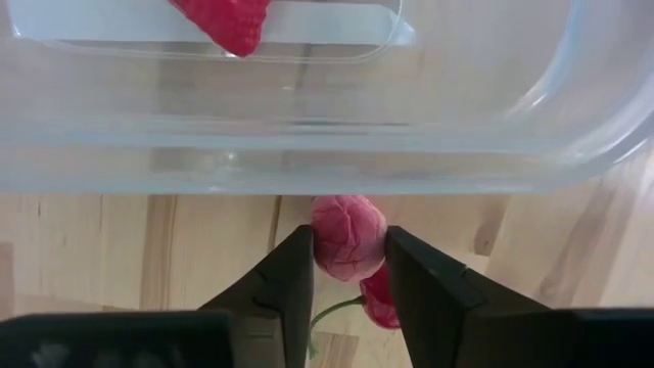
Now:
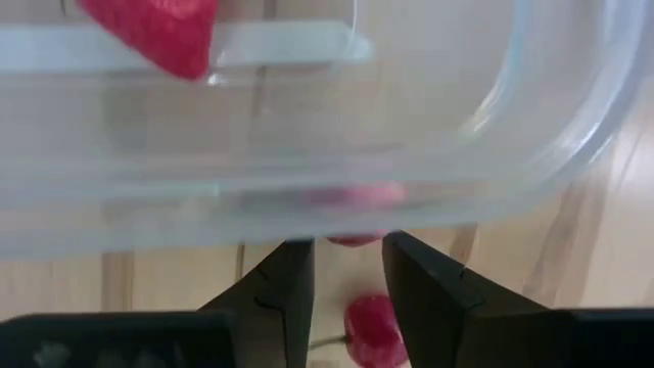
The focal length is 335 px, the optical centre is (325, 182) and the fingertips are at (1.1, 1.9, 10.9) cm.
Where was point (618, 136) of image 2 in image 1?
[652, 140]
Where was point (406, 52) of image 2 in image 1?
[449, 41]
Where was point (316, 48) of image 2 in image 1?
[360, 30]
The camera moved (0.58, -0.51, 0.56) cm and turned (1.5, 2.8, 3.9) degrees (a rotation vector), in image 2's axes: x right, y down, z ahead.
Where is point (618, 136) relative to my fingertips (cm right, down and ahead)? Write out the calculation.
In image 1: (652, 140)
Lens distortion: small
Without the rotation = (652, 140) rotated by (-1.5, -2.8, -3.9) degrees = (617, 130)
Shift in y = 130 - 136 = -6 px, too small to triangulate
Depth ~ 12.6 cm
Right of the camera ~ 11.2 cm
Down from the camera ~ -1.8 cm
Offset = (right, down, depth) - fingertips = (11.2, -1.8, 12.6) - (1.1, 1.9, 10.9) = (10.1, -3.7, 1.7) cm
Would the fingertips close on that exact spot? no
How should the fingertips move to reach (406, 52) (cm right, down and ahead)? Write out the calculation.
In image 1: (449, 41)
Lens distortion: small, but there's too little parallax to triangulate reliably
Depth ~ 10.7 cm
Right of the camera = (x - centre x) * depth / focal length = (406 - 325) * 10.7 / 335 = 2.6 cm
Down from the camera = (y - centre y) * depth / focal length = (52 - 182) * 10.7 / 335 = -4.2 cm
Offset = (right, down, depth) - fingertips = (2.6, -4.2, 10.7) - (1.1, 1.9, 10.9) = (1.5, -6.1, -0.2) cm
Would the fingertips close on that exact spot? no
